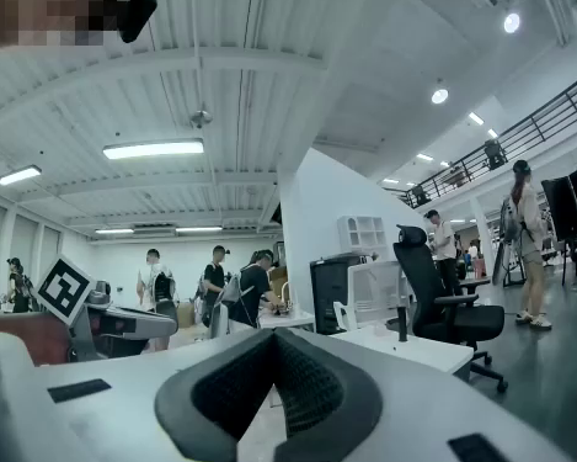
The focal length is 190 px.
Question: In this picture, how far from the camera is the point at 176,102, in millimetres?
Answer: I'd say 1534 millimetres.

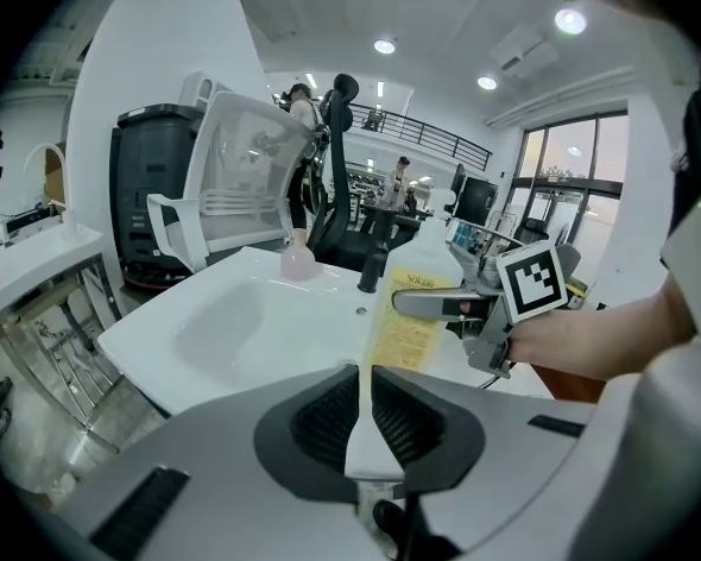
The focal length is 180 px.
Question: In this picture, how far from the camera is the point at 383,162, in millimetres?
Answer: I'd say 4845 millimetres.

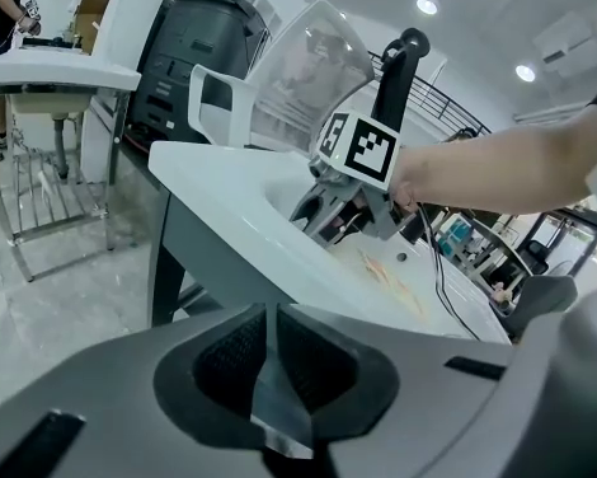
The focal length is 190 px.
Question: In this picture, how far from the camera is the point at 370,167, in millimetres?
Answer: I'd say 173 millimetres.

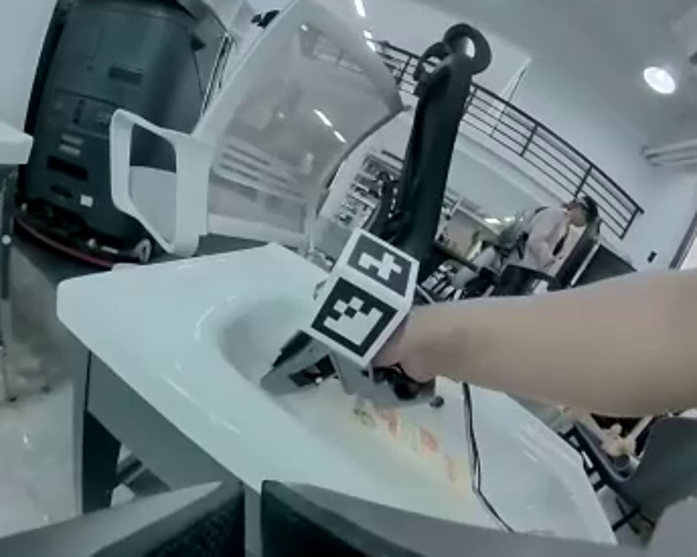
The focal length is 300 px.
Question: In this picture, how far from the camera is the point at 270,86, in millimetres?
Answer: I'd say 549 millimetres.

